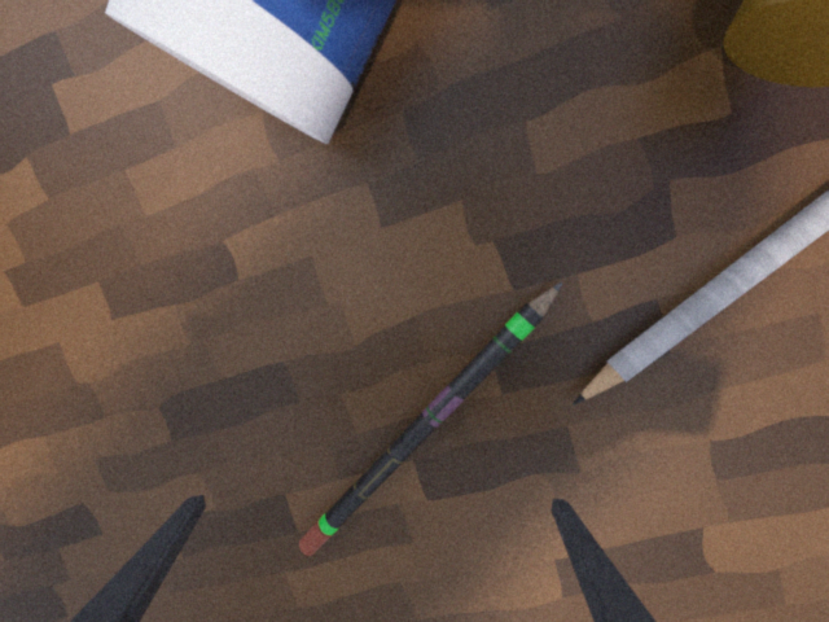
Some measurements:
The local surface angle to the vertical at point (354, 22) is 16 degrees.
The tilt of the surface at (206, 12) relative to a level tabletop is 15 degrees.
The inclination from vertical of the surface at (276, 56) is 45 degrees.
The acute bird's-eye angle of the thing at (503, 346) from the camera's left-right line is 49 degrees.
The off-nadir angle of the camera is 12 degrees.
